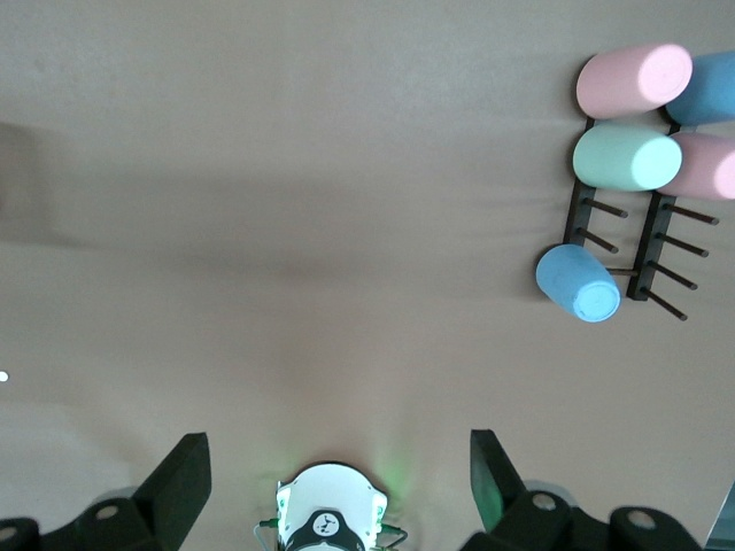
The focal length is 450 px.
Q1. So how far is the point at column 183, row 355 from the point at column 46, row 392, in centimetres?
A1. approx. 24.6 cm

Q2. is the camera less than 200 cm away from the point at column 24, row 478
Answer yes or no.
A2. yes

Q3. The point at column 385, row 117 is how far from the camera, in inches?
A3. approx. 22.0 in

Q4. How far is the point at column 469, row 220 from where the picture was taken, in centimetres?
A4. approx. 60.2 cm

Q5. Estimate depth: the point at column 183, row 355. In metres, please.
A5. approx. 0.682 m

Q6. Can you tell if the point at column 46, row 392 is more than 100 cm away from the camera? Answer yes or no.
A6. no

